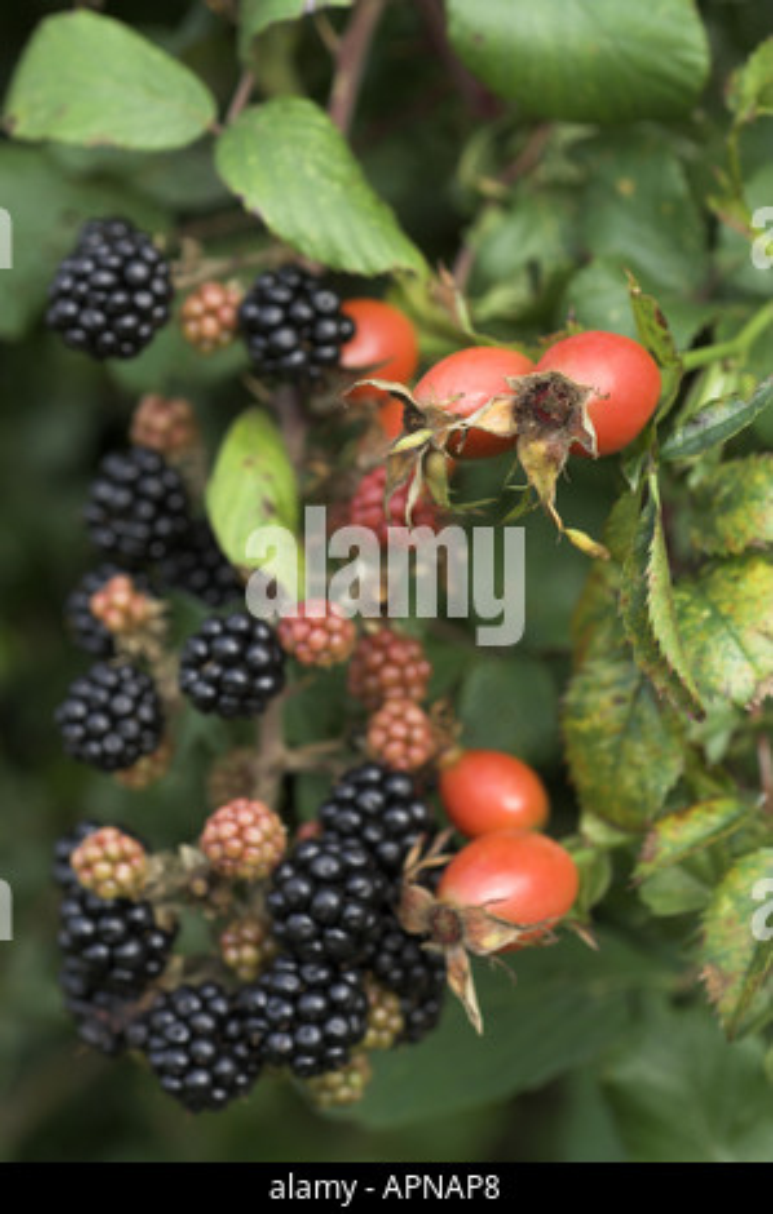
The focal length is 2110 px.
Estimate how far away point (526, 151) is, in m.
0.340
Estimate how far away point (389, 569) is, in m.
0.296
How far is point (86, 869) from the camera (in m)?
0.285
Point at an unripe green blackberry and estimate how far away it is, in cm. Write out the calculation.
Location: (244, 840)
Edge pixels: (200, 840), (285, 840)
Apparent size = 285 − 200 = 85 px
Real size ≈ 1.1 cm
Depth = focal length × real size / apparent size = 2110 × 1.1 / 85 = 27.3 cm
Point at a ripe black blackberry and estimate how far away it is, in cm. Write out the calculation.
Location: (109, 290)
Edge pixels: (96, 357), (125, 220)
Apparent size = √((125 − 96)² + (357 − 220)²) = 140 px
Real size ≈ 2.0 cm
Depth = focal length × real size / apparent size = 2110 × 2.0 / 140 = 30.1 cm
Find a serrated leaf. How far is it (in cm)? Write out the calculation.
Location: (515, 1031)
Edge pixels: (358, 1119), (647, 959)
Apparent size = √((647 − 358)² + (1119 − 959)²) = 330 px
Real size ≈ 5.6 cm
Depth = focal length × real size / apparent size = 2110 × 5.6 / 330 = 35.8 cm
